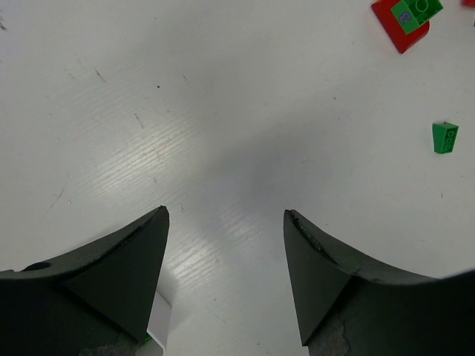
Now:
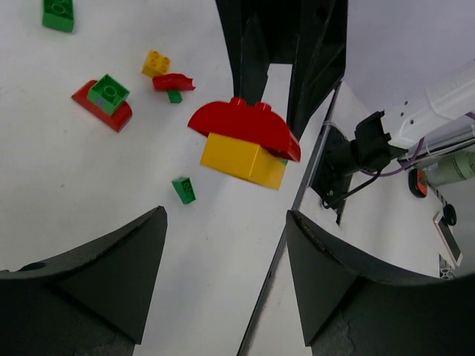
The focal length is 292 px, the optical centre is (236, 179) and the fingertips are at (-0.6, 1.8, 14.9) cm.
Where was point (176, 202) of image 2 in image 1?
[427, 147]
